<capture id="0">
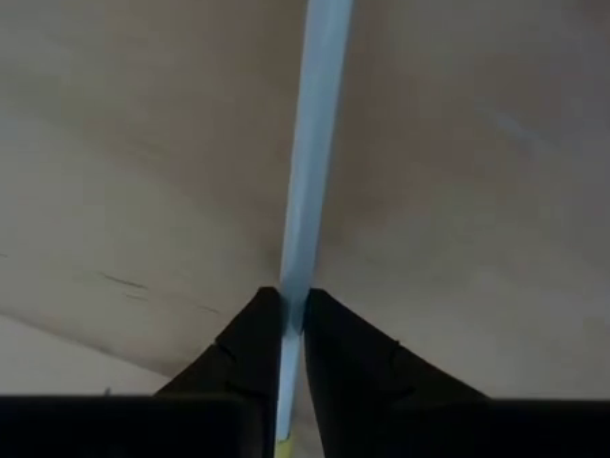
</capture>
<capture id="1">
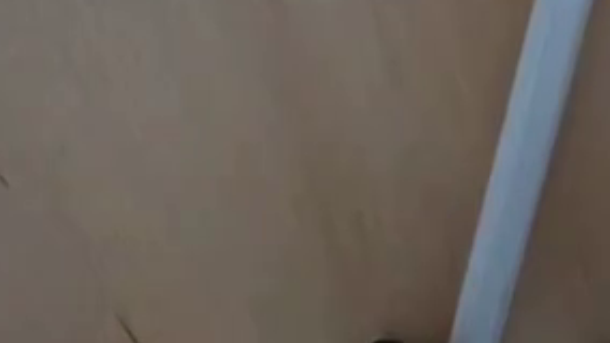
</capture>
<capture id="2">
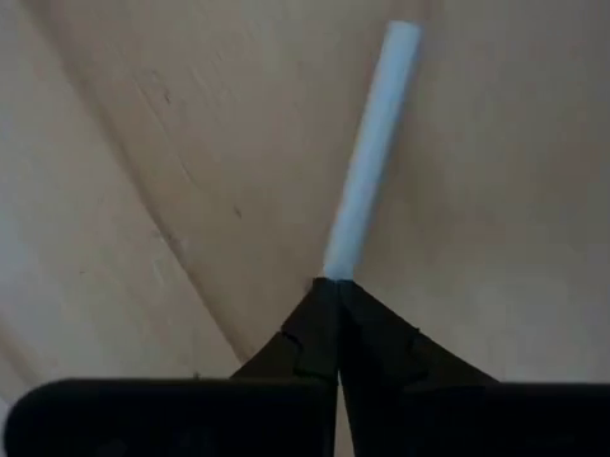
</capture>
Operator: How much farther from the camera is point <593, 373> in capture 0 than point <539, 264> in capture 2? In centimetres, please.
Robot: 2.7 cm.
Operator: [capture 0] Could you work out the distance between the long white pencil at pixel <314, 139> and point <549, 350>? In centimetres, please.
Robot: 9.5 cm.
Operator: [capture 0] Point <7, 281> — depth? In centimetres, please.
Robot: 11.5 cm.
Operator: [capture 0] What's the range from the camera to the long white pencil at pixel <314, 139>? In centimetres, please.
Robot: 9.6 cm.
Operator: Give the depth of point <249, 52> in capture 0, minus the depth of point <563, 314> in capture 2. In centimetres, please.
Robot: -3.0 cm.
